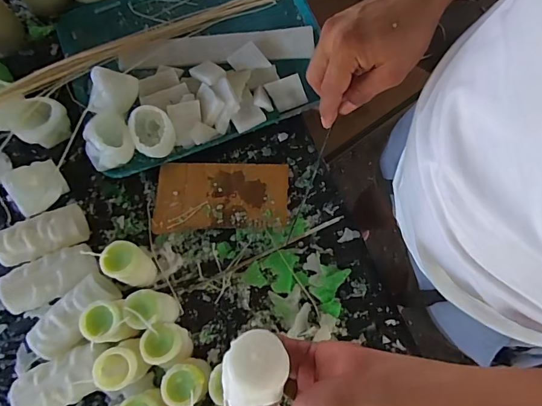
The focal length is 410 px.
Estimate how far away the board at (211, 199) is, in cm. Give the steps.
Edges: (155, 198), (288, 198)
Physical size ≈ 21.9 cm
Apparent size = 288 - 155 = 133 px
Depth = focal length · physical size / apparent size = 410 · 21.9 / 133 = 67.5 cm
